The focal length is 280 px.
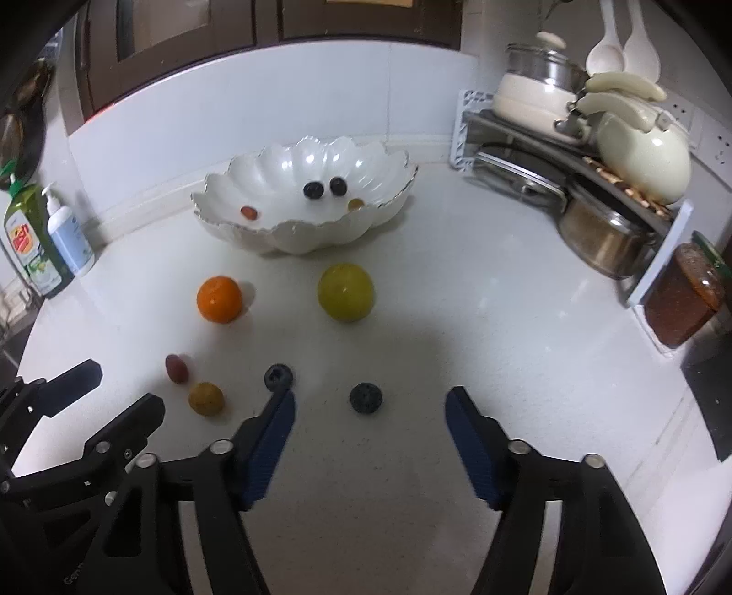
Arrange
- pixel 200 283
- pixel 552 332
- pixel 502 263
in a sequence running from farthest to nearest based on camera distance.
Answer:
pixel 502 263
pixel 200 283
pixel 552 332

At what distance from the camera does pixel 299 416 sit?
0.189 meters

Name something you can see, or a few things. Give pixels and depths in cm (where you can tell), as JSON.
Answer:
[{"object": "kettle", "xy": [641, 151]}, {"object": "red grape tomato", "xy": [176, 367], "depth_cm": 19.4}, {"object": "white scalloped bowl", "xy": [293, 238], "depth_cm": 24.3}, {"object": "small yellow fruit", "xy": [206, 398], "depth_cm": 17.4}, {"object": "jar", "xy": [686, 298]}, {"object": "yellow-green fruit", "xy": [347, 291], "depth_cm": 21.9}]

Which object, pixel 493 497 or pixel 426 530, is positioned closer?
pixel 493 497

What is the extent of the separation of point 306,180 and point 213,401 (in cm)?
36.0

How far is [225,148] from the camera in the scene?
368 mm

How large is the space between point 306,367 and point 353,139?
41.8 centimetres

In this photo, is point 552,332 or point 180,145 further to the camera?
point 180,145

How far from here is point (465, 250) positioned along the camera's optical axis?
314 mm

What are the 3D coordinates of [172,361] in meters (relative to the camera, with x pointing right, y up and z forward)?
(-0.169, -0.040, 0.196)

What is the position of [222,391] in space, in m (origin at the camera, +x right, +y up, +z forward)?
(-0.118, -0.061, 0.198)

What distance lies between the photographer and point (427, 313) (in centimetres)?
25.1

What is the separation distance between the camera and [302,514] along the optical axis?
14.4 cm

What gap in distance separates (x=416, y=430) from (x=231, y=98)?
1.652 feet

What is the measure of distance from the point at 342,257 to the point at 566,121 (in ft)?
1.237

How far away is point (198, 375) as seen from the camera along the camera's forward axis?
20.5 cm

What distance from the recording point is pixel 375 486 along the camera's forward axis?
15.8 cm

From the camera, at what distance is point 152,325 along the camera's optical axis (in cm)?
23.9
